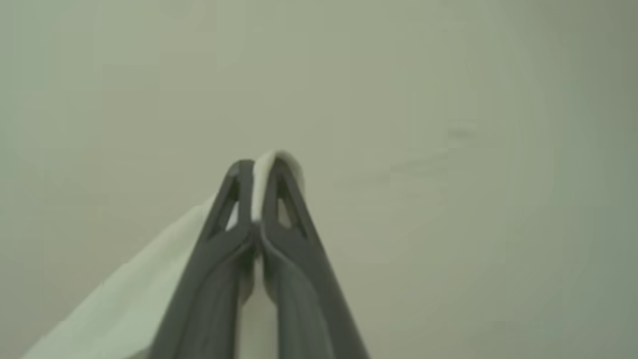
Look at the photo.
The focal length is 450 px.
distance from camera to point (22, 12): 34.8 cm
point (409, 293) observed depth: 31.4 cm
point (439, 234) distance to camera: 30.9 cm
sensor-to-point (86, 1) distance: 35.1 cm
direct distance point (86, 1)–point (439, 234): 33.9 cm
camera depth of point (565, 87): 32.5 cm
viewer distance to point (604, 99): 33.1 cm
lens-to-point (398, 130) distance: 31.1 cm
